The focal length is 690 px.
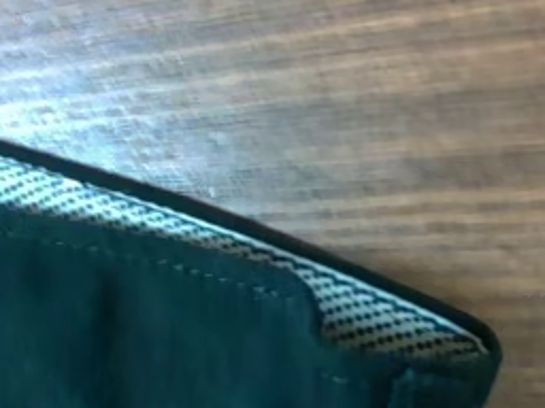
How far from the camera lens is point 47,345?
12.2 cm

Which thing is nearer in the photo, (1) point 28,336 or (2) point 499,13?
(2) point 499,13

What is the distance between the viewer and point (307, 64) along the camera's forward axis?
0.354ft

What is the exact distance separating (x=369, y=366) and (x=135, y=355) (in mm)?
40

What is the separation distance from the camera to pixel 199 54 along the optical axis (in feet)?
0.376

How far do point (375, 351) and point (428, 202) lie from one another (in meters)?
0.023

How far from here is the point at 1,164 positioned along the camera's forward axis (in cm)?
12.7

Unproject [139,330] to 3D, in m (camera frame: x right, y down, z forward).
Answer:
(-0.021, 0.021, 0.115)

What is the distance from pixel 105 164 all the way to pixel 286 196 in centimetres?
3.2

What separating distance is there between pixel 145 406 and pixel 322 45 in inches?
2.53

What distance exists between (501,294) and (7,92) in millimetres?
89

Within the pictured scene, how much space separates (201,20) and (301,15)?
1.7cm

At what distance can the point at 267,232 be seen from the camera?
108mm

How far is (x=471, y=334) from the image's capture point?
9.6 cm

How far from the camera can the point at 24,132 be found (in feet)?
0.413

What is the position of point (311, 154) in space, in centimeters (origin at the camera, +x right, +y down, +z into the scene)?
(0.6, -0.7, 10.7)

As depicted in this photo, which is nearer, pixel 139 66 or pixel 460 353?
pixel 460 353

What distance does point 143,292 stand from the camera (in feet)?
0.378

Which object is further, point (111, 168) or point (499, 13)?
point (111, 168)

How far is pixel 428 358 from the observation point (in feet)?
0.321

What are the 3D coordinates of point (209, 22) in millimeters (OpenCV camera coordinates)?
(-9, -28, 114)
